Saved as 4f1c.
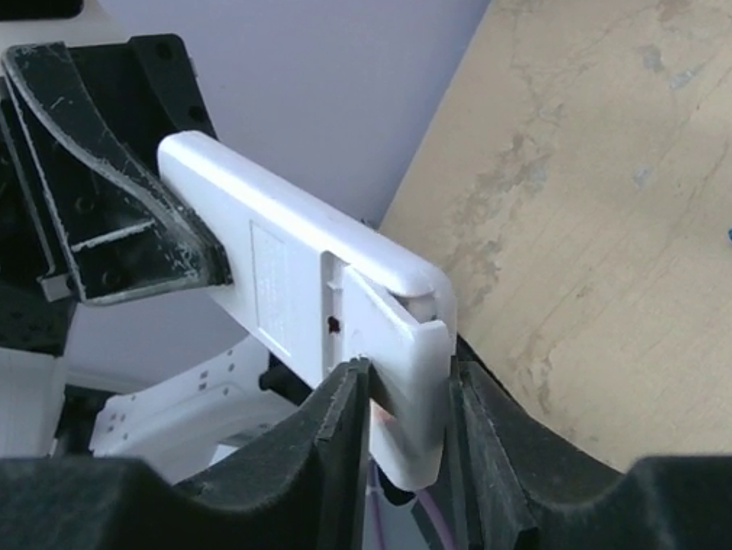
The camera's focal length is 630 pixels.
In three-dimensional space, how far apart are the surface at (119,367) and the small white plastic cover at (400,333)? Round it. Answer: 0.69 metres.
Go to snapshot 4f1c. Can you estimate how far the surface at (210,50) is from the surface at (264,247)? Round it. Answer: 0.53 metres.
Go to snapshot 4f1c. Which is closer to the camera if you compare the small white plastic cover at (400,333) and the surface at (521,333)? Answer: The small white plastic cover at (400,333).
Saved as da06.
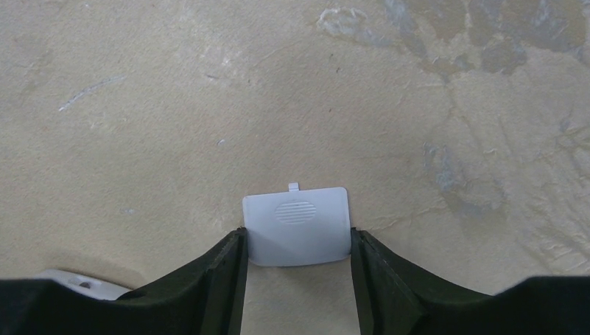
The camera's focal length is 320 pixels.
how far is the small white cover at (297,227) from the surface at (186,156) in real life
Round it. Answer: 0.06 metres.
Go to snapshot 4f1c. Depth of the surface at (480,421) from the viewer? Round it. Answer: 0.10 metres.
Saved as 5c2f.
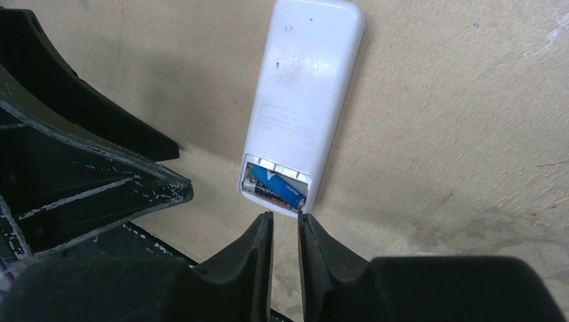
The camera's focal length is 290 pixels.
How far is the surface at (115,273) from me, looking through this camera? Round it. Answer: 0.03 metres.
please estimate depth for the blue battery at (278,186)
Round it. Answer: 0.19 metres.
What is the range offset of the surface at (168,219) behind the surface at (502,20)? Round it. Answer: 0.11 metres.
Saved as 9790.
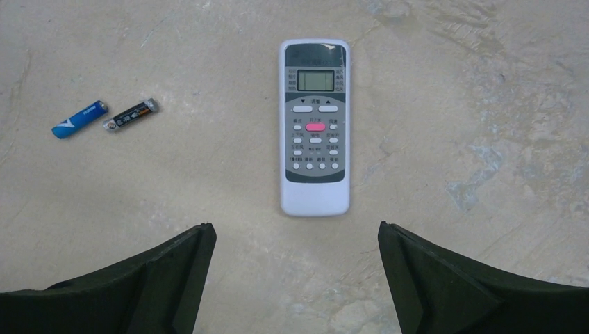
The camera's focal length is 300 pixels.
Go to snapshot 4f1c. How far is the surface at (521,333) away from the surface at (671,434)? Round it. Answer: 0.15 metres.
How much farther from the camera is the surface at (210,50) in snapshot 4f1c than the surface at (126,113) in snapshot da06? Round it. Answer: 0.49 metres.
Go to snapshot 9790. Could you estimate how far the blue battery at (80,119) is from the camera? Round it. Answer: 0.23 metres.
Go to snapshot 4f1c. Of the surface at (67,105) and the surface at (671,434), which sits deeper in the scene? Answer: The surface at (671,434).
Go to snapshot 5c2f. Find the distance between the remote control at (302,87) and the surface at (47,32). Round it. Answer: 0.27 metres.
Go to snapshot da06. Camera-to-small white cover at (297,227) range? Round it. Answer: 0.15 metres.
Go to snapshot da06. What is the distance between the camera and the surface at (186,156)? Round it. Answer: 0.15 metres.
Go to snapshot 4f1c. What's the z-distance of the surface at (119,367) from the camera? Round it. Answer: 0.76 metres.
